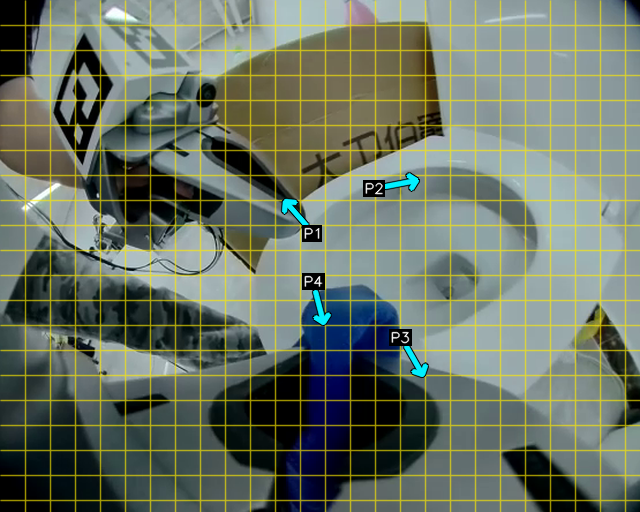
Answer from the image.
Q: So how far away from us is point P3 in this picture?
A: Close to 2.0 in.
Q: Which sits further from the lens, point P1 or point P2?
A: point P2
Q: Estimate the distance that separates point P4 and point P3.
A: It comes to 1.9 in.
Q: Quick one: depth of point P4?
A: Around 3.1 in.
